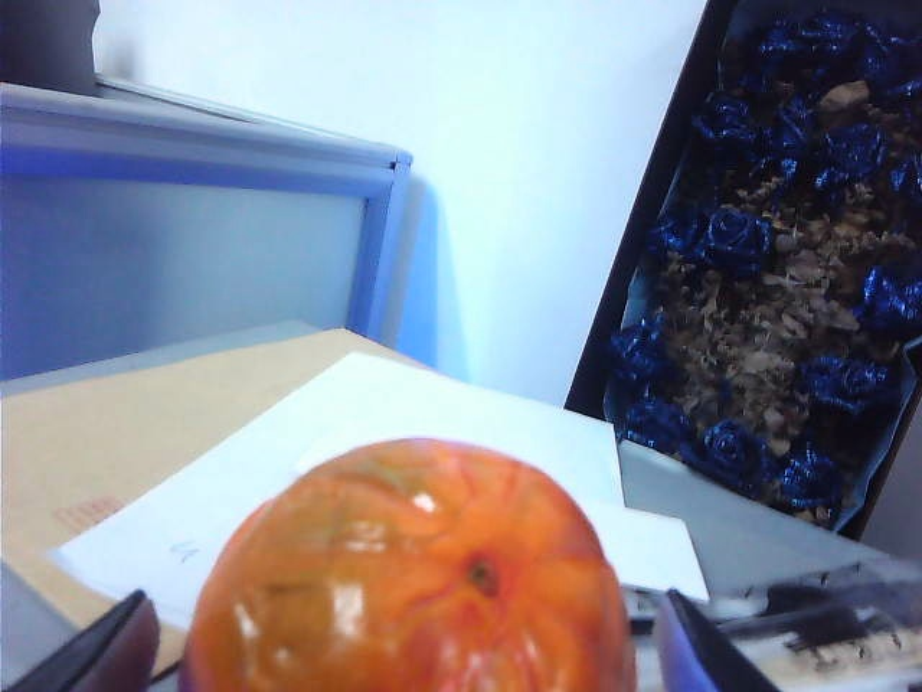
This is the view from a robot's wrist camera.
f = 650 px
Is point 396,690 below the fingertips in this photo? Yes.
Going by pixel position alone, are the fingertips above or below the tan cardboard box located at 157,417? In the camera image, the fingertips are below the tan cardboard box located at 157,417.
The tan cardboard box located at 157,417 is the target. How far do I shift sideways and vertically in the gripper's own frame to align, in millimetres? Move the gripper 115 mm left and 76 mm down.
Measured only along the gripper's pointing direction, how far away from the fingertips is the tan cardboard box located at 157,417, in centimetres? Looks like 13.9 cm.
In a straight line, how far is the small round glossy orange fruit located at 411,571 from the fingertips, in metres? Close to 0.006 m.
